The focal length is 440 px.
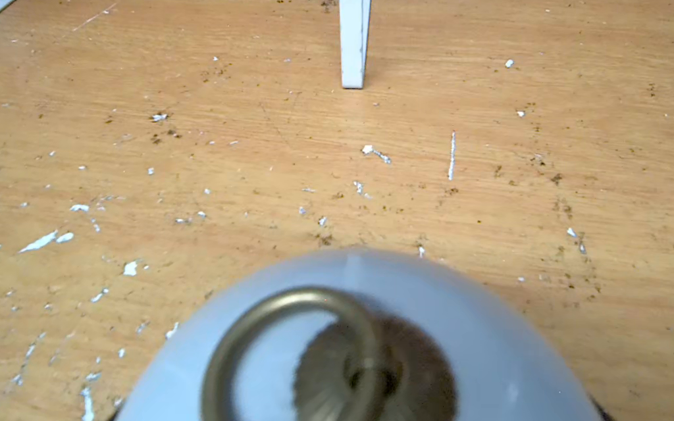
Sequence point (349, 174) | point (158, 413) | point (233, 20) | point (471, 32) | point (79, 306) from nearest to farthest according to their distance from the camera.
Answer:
point (158, 413)
point (79, 306)
point (349, 174)
point (471, 32)
point (233, 20)

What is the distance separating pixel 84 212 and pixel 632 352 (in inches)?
8.91

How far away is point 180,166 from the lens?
0.725ft

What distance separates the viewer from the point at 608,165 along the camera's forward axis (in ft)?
0.687

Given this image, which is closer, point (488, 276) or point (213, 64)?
point (488, 276)

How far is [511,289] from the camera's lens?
174 millimetres

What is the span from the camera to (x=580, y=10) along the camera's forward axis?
0.296 m

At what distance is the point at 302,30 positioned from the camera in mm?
294

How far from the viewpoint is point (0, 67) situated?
0.922 feet

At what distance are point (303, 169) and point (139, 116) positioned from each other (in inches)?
4.11

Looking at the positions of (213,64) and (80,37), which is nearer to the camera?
(213,64)

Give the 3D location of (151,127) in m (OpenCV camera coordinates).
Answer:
(-0.101, -0.043, 0.238)

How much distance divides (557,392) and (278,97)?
21.2 centimetres

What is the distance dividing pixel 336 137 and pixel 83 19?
229 millimetres

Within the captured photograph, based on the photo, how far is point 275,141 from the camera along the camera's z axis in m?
0.228

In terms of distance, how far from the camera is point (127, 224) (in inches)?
7.87

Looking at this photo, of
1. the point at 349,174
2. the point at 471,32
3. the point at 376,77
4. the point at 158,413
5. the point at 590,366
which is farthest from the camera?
the point at 471,32

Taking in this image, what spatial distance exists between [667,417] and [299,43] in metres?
0.251

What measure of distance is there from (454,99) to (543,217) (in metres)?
0.081

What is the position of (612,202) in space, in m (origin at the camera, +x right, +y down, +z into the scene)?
(0.122, -0.004, 0.196)

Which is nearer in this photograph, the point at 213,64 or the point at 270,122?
the point at 270,122

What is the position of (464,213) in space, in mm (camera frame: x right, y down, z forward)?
(56, 0, 196)

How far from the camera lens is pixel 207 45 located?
0.286 metres
